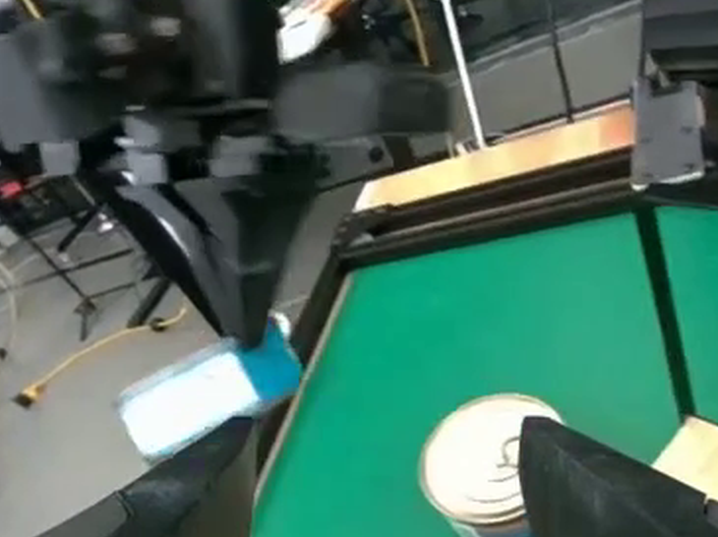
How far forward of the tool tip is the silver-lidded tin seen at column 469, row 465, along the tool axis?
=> About 21cm along the axis.
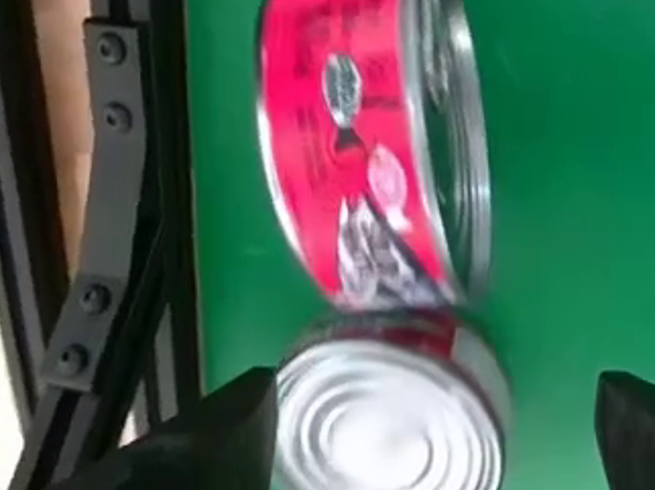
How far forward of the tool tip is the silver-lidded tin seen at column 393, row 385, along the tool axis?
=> About 9cm along the axis.
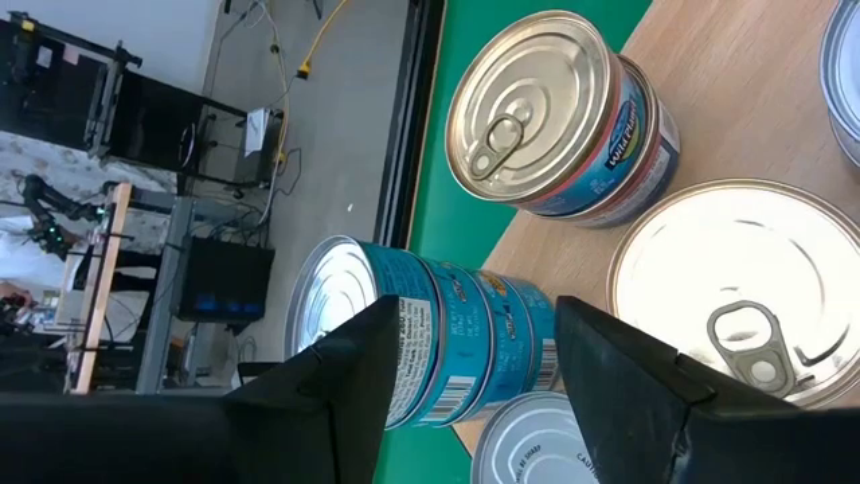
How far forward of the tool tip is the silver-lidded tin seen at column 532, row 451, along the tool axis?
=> About 4cm along the axis.
